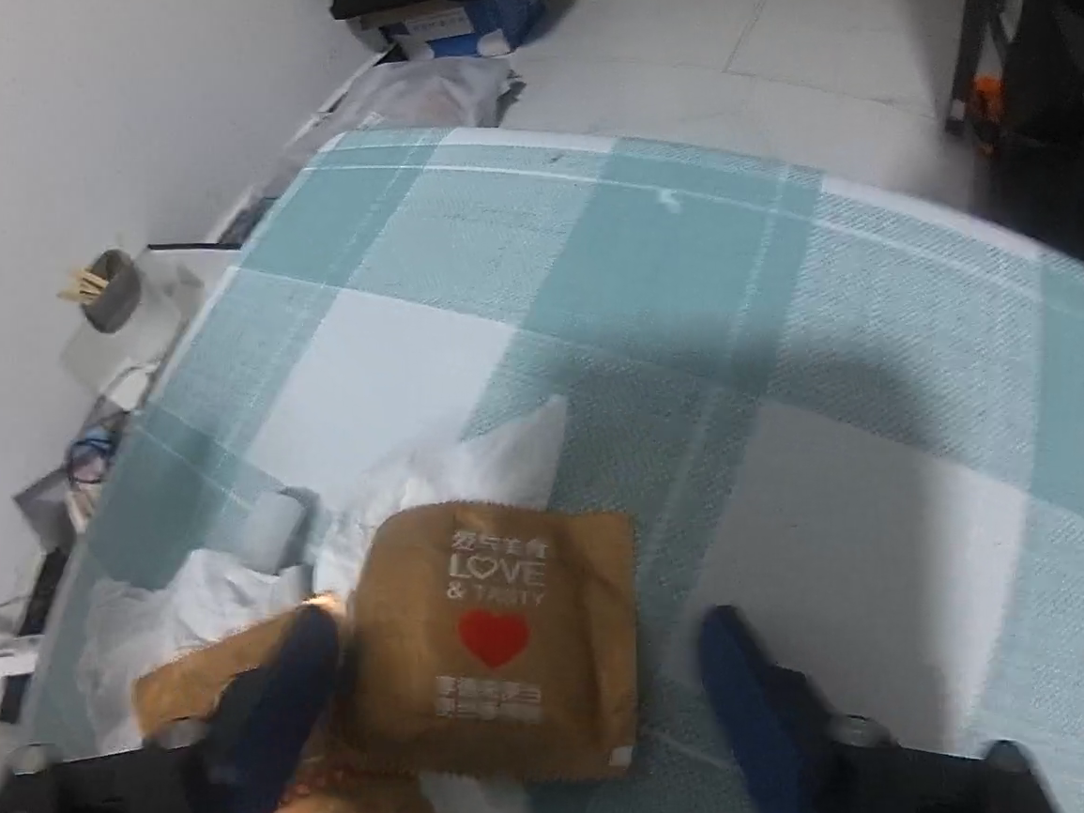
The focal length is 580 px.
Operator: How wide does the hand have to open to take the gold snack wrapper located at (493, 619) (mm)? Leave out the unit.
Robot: 59
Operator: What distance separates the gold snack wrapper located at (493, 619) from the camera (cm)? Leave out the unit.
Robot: 11.5
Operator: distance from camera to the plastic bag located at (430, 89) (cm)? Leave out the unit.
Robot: 78.3
